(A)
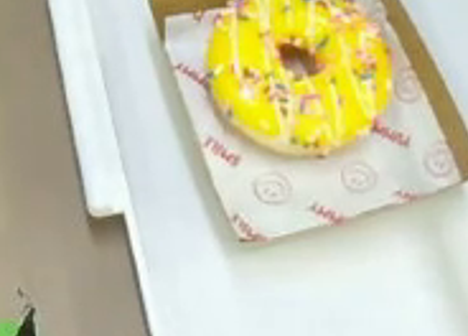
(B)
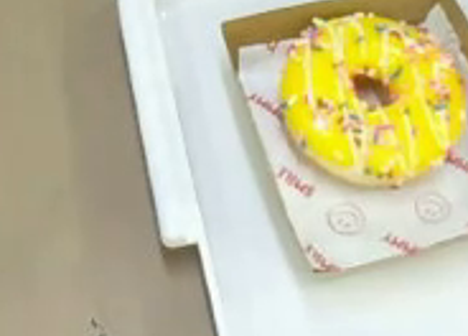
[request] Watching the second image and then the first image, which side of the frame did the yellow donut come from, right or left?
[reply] Right.
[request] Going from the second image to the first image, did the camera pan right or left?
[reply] Right.
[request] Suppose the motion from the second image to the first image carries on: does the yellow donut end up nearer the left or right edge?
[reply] Left.
